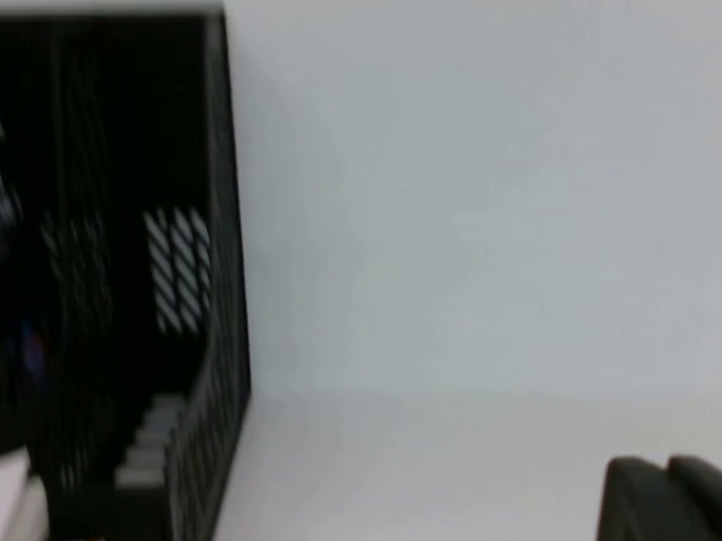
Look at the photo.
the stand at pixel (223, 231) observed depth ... 20 in.
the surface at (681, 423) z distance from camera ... 23 in.
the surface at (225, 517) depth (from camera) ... 19 in.
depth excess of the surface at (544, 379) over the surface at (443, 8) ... 4 in.
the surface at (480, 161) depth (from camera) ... 22 in.
